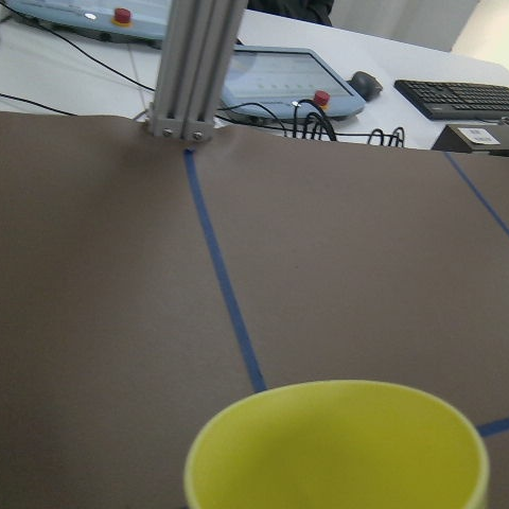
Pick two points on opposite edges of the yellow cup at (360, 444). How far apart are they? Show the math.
Actual size ≈ 8.3 cm
Opposite edges: (192, 444), (483, 444)
Size in the image = 483 − 192 = 291 px
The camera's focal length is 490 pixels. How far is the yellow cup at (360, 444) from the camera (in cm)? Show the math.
Depth = focal length × actual size ÷ size in the image = 490 × 8.3 ÷ 291 = 14.0 cm
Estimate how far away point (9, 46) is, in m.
0.71
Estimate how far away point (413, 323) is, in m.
0.46
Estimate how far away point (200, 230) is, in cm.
44.8
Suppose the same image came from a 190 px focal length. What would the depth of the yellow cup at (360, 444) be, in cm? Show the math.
Depth = focal length × actual size ÷ size in the image = 190 × 8.3 ÷ 291 = 5.4 cm
